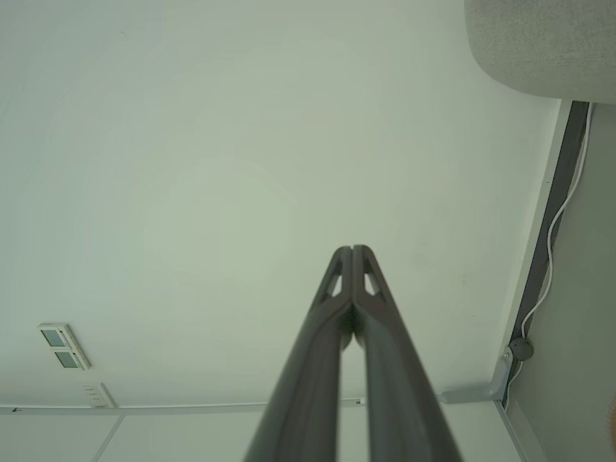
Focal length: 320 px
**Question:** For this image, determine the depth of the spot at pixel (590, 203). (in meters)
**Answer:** about 0.541 meters

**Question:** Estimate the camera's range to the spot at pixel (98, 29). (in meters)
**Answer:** about 0.527 meters

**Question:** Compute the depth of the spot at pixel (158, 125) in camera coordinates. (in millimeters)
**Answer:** about 587 millimeters

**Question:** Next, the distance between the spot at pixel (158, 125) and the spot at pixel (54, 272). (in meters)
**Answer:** about 0.456 meters

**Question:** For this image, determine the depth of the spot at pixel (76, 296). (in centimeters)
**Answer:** about 80.0 centimeters

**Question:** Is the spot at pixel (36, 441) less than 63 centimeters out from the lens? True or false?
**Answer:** false

